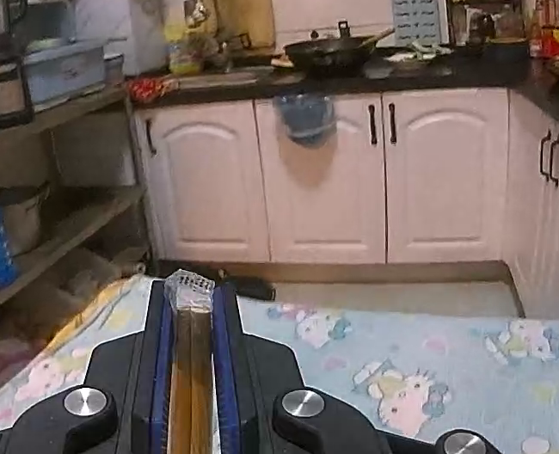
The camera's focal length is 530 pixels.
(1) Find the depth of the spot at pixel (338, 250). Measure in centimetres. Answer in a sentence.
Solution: The estimated depth of the spot at pixel (338, 250) from the camera is 182.6 cm.
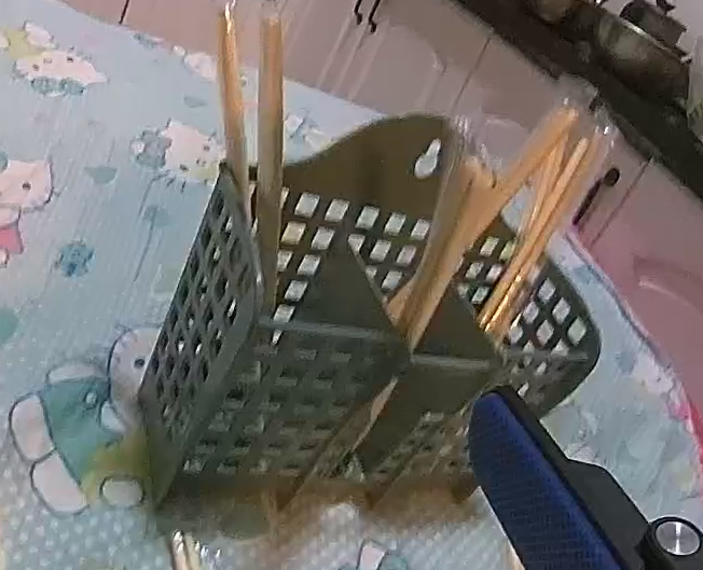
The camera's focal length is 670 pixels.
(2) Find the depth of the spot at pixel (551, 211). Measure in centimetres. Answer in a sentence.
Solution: The estimated depth of the spot at pixel (551, 211) from the camera is 32.3 cm.
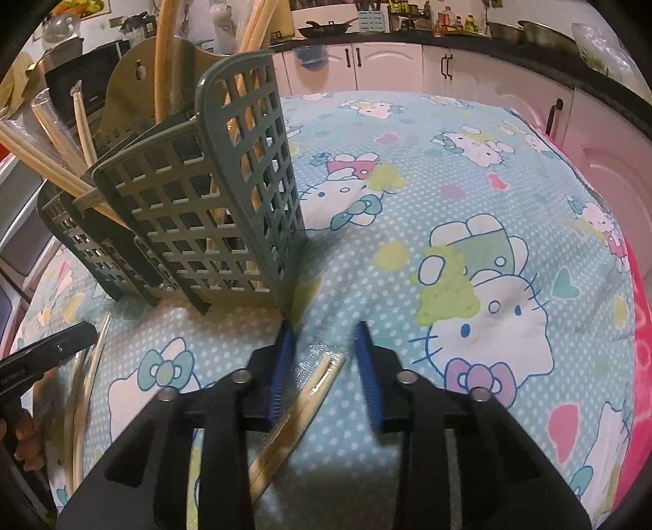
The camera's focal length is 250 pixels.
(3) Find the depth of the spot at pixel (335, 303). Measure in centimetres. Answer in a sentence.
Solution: The estimated depth of the spot at pixel (335, 303) from the camera is 13.4 cm.
